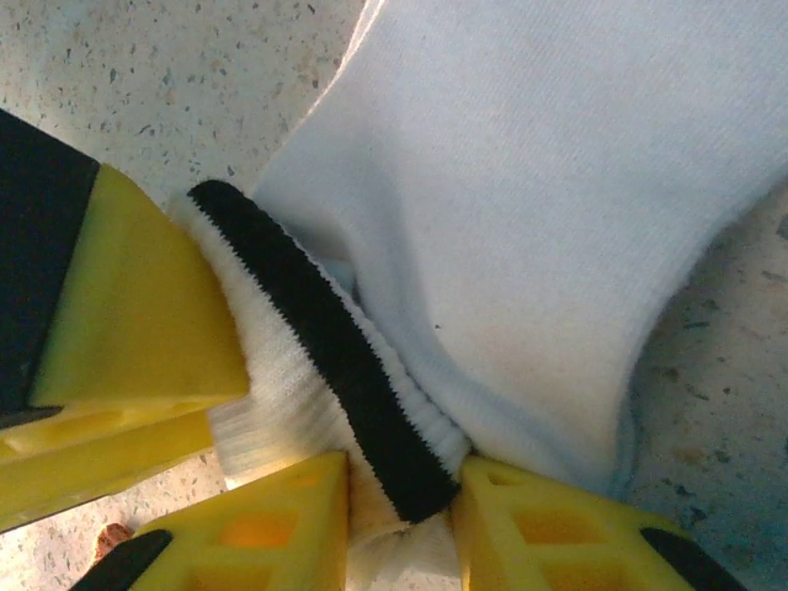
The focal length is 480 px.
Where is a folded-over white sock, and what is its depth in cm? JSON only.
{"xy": [518, 169], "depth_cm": 8.3}
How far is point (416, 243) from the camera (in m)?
0.091
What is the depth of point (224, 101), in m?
0.127
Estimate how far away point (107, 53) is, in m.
0.152
